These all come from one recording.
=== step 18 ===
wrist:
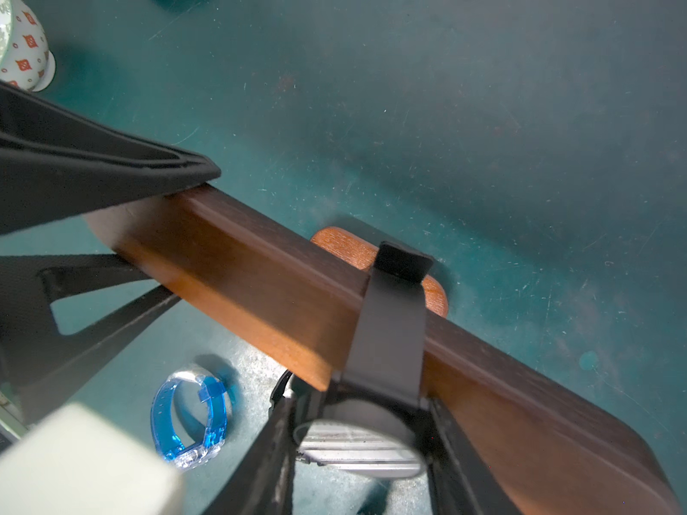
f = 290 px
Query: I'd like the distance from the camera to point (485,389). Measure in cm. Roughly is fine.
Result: The depth is 9 cm.
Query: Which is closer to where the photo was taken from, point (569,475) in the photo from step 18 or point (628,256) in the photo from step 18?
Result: Point (569,475) in the photo from step 18 is nearer.
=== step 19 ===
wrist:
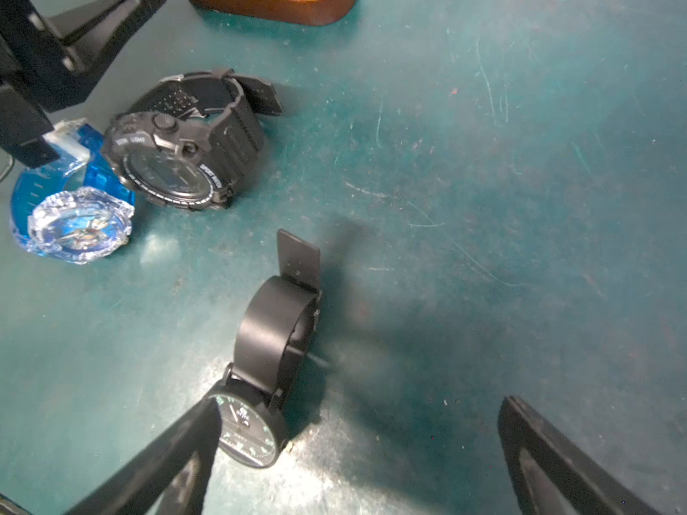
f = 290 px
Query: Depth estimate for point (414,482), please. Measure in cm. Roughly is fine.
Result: Depth: 13 cm.
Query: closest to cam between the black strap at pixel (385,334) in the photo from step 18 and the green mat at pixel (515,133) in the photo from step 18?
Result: That would be the black strap.
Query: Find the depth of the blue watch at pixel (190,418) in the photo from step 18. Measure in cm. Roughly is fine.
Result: Depth: 29 cm.
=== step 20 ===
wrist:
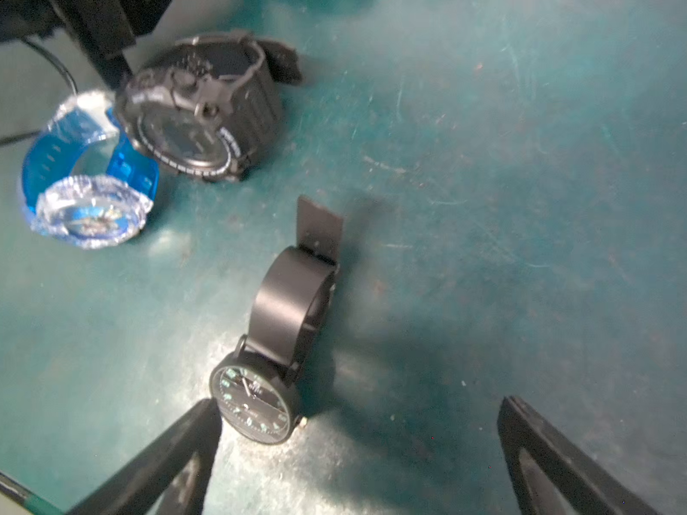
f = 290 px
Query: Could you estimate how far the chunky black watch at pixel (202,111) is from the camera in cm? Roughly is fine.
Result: The chunky black watch at pixel (202,111) sits about 12 cm away.
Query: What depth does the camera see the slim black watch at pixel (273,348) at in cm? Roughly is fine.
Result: I'd estimate 11 cm.
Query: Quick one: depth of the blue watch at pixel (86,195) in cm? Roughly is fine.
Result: That's 13 cm.
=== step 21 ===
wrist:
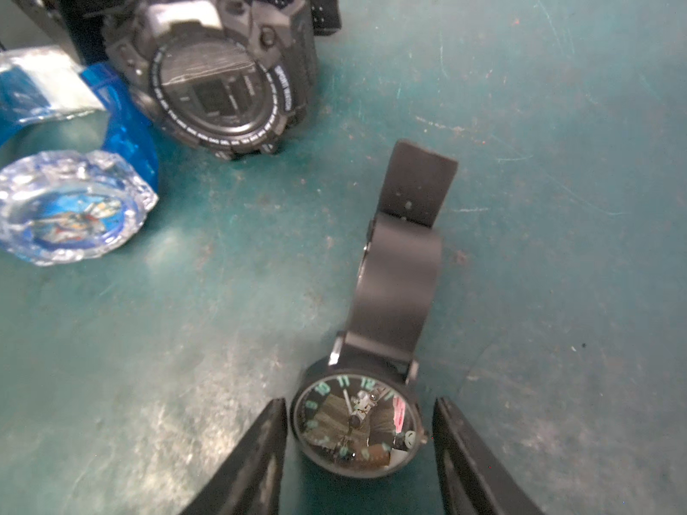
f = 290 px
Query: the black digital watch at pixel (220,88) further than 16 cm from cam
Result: no
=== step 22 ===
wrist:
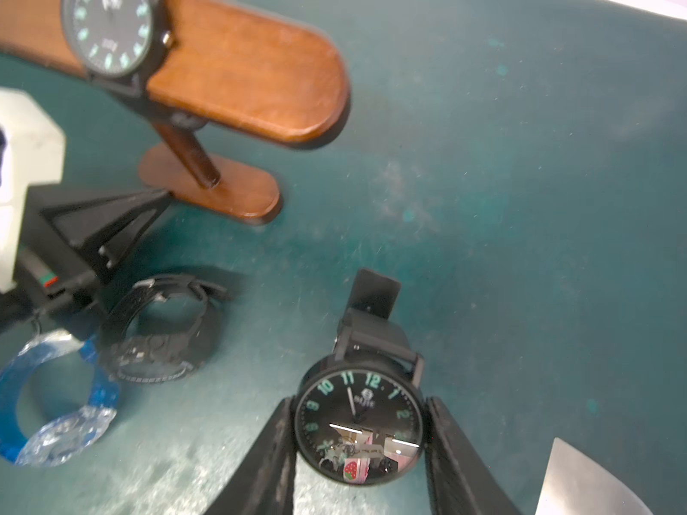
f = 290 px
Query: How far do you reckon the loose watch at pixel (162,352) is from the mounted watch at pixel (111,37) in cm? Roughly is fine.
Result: Around 16 cm.
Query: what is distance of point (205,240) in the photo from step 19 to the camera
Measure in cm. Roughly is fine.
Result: I'd estimate 17 cm.
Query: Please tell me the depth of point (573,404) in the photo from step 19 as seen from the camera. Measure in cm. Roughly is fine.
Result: Estimated at 12 cm.
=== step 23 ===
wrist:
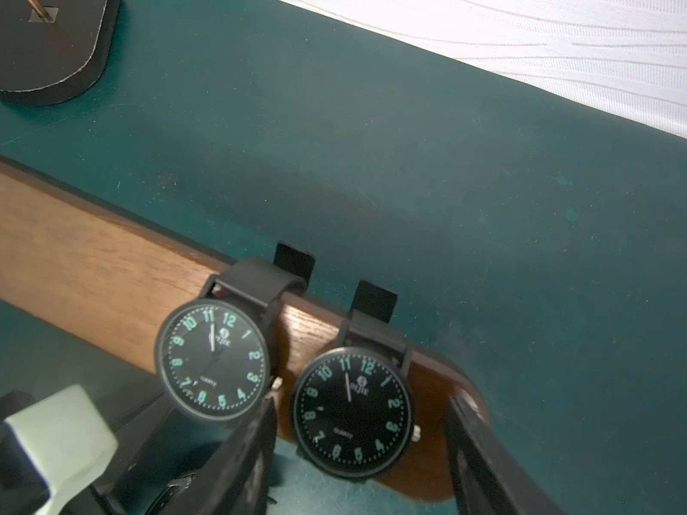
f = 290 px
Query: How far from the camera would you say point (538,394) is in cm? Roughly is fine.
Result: Estimated at 25 cm.
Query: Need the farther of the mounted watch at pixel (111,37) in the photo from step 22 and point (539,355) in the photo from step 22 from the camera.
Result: I think point (539,355) in the photo from step 22.
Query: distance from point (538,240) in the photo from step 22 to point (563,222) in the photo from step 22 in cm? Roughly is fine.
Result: Roughly 4 cm.
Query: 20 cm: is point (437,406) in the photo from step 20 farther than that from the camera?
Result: no
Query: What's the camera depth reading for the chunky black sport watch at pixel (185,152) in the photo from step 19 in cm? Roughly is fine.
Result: Looks like 13 cm.
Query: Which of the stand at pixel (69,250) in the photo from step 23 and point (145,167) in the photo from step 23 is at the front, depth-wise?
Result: That would be the stand at pixel (69,250) in the photo from step 23.
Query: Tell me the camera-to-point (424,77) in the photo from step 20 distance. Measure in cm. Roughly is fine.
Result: Somewhere near 16 cm.
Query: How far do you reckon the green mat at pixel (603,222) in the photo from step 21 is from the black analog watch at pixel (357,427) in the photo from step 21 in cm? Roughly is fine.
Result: Approximately 13 cm.
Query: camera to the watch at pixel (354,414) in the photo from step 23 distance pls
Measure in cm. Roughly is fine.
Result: I'd say 9 cm.
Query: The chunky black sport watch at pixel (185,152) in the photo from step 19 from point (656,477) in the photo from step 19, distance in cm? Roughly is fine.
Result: The distance is about 23 cm.
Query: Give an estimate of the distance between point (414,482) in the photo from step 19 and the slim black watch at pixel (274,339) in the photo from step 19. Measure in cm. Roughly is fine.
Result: Around 9 cm, point to point.
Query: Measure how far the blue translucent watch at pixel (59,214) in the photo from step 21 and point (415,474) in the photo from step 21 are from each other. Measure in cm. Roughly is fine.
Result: Estimated: 15 cm.
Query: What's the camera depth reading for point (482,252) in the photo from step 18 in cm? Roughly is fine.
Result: It's 24 cm away.
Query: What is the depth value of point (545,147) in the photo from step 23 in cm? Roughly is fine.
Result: The camera is 35 cm from point (545,147) in the photo from step 23.
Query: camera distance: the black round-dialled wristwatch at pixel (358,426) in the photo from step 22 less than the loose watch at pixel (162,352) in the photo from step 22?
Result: yes
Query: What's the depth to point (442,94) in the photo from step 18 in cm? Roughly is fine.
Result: About 25 cm.
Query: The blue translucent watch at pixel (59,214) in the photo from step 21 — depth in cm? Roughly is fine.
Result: 10 cm, roughly.
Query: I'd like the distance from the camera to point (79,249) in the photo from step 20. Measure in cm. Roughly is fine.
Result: Close to 18 cm.
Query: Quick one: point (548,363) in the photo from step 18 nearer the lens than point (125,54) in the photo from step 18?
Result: yes
